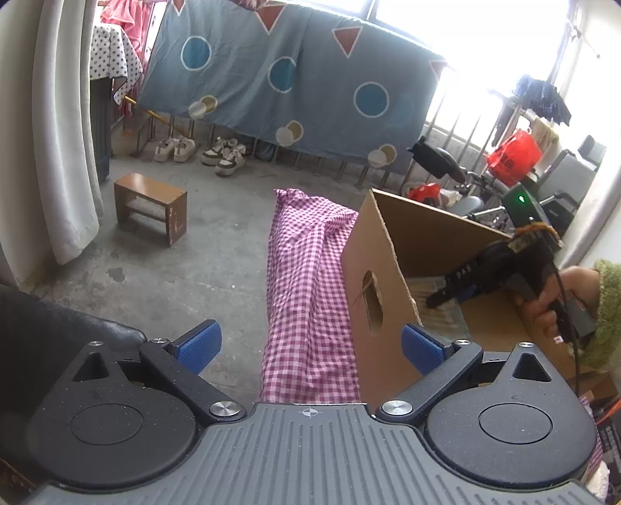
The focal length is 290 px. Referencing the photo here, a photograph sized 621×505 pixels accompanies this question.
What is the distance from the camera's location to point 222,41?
126.1 cm

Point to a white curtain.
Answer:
(58, 135)

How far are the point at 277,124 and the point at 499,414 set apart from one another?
5.765 feet

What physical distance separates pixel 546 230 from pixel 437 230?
0.172 metres

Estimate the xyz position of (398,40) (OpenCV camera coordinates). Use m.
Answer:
(0.483, -1.205, 1.242)

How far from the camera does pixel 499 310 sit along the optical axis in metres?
0.427

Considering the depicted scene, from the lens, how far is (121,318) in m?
0.705

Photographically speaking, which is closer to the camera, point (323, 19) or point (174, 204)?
point (174, 204)

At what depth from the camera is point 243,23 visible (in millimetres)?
1200

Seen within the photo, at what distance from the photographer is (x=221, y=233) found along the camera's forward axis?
3.708 feet

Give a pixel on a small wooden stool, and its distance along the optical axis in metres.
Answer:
(151, 206), 0.977 metres

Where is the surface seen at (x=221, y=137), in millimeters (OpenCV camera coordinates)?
(-570, -750, 1665)

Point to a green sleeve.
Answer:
(607, 310)

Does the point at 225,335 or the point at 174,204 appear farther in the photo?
the point at 174,204

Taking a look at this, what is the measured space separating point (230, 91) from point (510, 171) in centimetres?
159.9

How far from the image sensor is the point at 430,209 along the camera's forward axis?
14.67 inches

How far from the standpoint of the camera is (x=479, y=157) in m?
1.675

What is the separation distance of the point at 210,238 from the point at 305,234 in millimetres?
789

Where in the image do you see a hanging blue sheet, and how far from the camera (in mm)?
(291, 85), 1438 mm

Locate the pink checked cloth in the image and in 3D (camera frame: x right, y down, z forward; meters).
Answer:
(306,280), at (-0.007, 0.026, 0.322)

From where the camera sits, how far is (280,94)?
1.467 metres

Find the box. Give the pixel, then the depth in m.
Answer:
(369, 264), 0.307 m

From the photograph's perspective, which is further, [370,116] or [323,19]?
[370,116]
